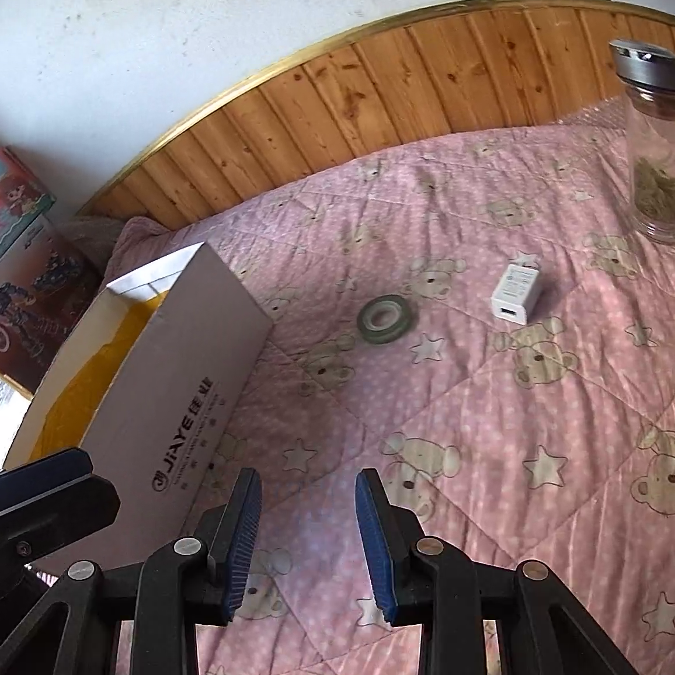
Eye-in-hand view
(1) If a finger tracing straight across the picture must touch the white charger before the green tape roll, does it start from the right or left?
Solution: Right.
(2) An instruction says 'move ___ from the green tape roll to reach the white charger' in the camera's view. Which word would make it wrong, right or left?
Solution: Left.
